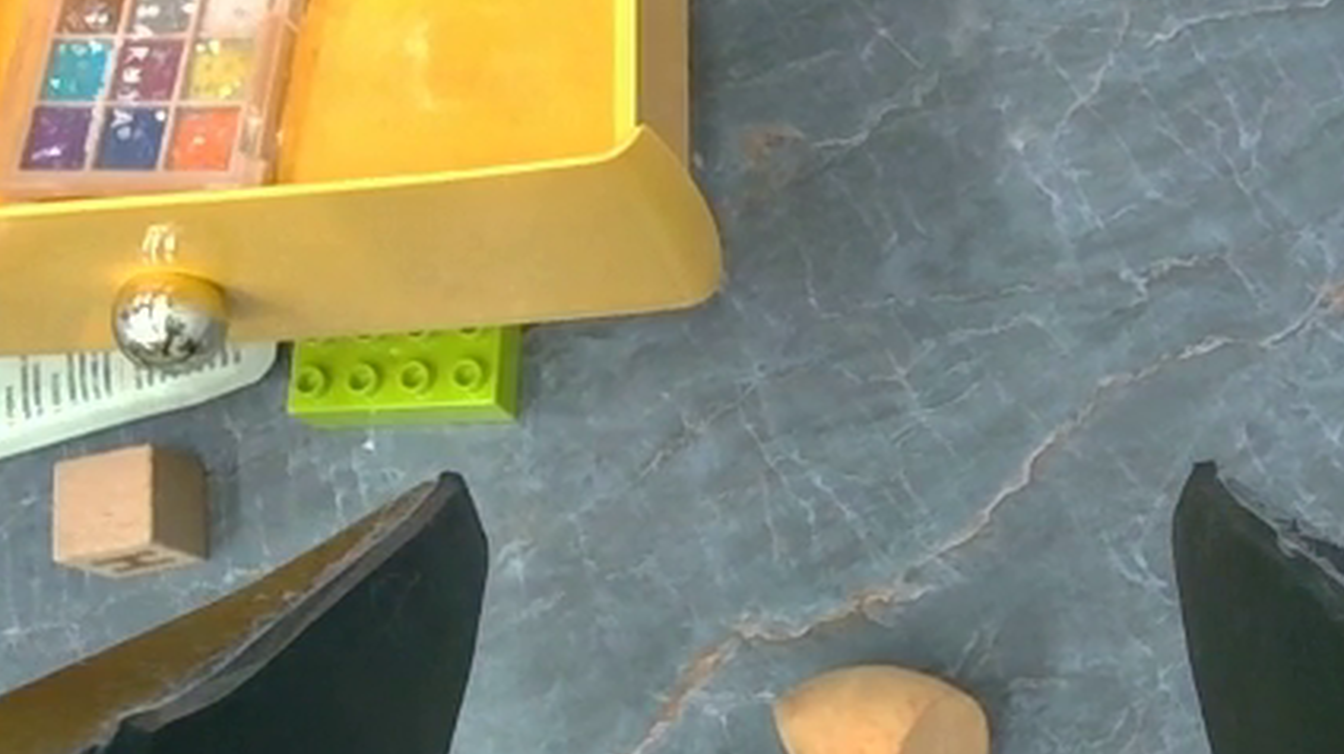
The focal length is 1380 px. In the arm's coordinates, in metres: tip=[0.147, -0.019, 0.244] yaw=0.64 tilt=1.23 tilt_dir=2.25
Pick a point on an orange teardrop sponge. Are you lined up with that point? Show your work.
Orange teardrop sponge: pixel (885, 749)
Where the gripper would land, going straight down: (926, 690)
Error right in the picture ≈ -0.010 m
Error up in the picture ≈ -0.015 m
Picture right, in the arm's axes = (cos(yaw), sin(yaw)) = (cos(0.64), sin(0.64)) = (0.802, 0.597)
Picture up, in the arm's axes = (-sin(yaw), cos(yaw)) = (-0.597, 0.802)
Move = error right * picture right + error up * picture up = -0.010 * (0.802, 0.597) + (-0.015) * (-0.597, 0.802) = (0.001, -0.018) m
Goal = tip + move = (0.147, -0.019) + (0.001, -0.018) = (0.148, -0.037) m
Length of the move = sqrt(0.001^2 + (-0.018)^2) = 0.018 m
Lined up (within 0.02 m)? 0.018 < 0.02, so yes
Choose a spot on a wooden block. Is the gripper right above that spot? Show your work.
Wooden block: pixel (128, 508)
Where the gripper would land, going straight down: (926, 690)
Error right in the picture ≈ -0.223 m
Error up in the picture ≈ 0.052 m
Picture right, in the arm's axes = (cos(yaw), sin(yaw)) = (cos(0.64), sin(0.64)) = (0.802, 0.597)
Picture up, in the arm's axes = (-sin(yaw), cos(yaw)) = (-0.597, 0.802)
Move = error right * picture right + error up * picture up = -0.223 * (0.802, 0.597) + 0.052 * (-0.597, 0.802) = (-0.210, -0.091) m
Goal = tip + move = (0.147, -0.019) + (-0.210, -0.091) = (-0.063, -0.110) m
Length of the move = sqrt((-0.210)^2 + (-0.091)^2) = 0.229 m
Lined up (within 0.02 m)? 0.229 >= 0.02, so no
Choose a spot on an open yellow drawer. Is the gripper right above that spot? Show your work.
Open yellow drawer: pixel (131, 251)
Where the gripper would land, going straight down: (926, 690)
Error right in the picture ≈ -0.153 m
Error up in the picture ≈ 0.077 m
Picture right, in the arm's axes = (cos(yaw), sin(yaw)) = (cos(0.64), sin(0.64)) = (0.802, 0.597)
Picture up, in the arm's axes = (-sin(yaw), cos(yaw)) = (-0.597, 0.802)
Move = error right * picture right + error up * picture up = -0.153 * (0.802, 0.597) + 0.077 * (-0.597, 0.802) = (-0.169, -0.030) m
Goal = tip + move = (0.147, -0.019) + (-0.169, -0.030) = (-0.022, -0.049) m
Length of the move = sqrt((-0.169)^2 + (-0.030)^2) = 0.172 m
Lined up (within 0.02 m)? 0.172 >= 0.02, so no
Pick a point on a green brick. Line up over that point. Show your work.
Green brick: pixel (407, 372)
Where the gripper would land, going straight down: (926, 690)
Error right in the picture ≈ -0.149 m
Error up in the picture ≈ 0.092 m
Picture right, in the arm's axes = (cos(yaw), sin(yaw)) = (cos(0.64), sin(0.64)) = (0.802, 0.597)
Picture up, in the arm's axes = (-sin(yaw), cos(yaw)) = (-0.597, 0.802)
Move = error right * picture right + error up * picture up = -0.149 * (0.802, 0.597) + 0.092 * (-0.597, 0.802) = (-0.174, -0.015) m
Goal = tip + move = (0.147, -0.019) + (-0.174, -0.015) = (-0.027, -0.034) m
Length of the move = sqrt((-0.174)^2 + (-0.015)^2) = 0.175 m
Lined up before moving (within 0.02 m)? 0.175 >= 0.02, so no
